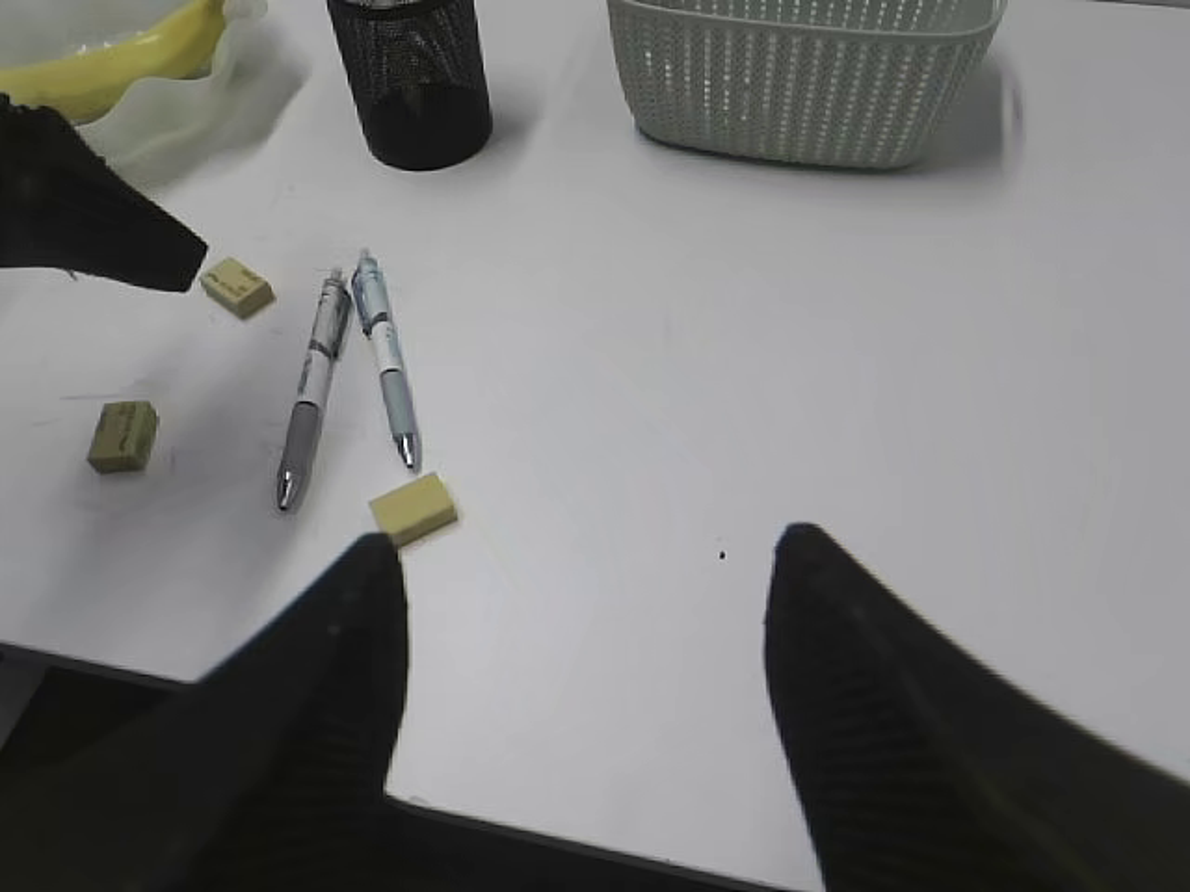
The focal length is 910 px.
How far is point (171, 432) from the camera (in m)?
0.40
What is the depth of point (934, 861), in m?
0.07
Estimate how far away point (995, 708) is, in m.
0.08
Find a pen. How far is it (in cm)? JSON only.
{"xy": [331, 316], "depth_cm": 43.6}
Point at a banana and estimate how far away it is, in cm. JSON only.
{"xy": [80, 84], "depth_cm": 48.7}
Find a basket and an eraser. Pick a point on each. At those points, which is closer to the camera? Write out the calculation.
Basket: pixel (794, 82), depth ≈ 45.0 cm
Eraser: pixel (419, 510), depth ≈ 36.2 cm
Depths: 36.2 < 45.0
Closer: eraser
